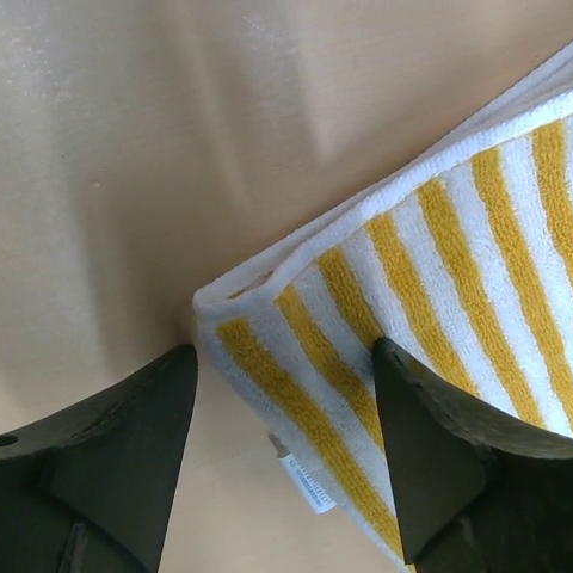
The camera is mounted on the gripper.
Operator: I need to line up with the small label. How far sideways, in millimetres?
Robot: Right: 8 mm
Operator: How far back from the lens is the small label, in millimetres?
Robot: 188 mm
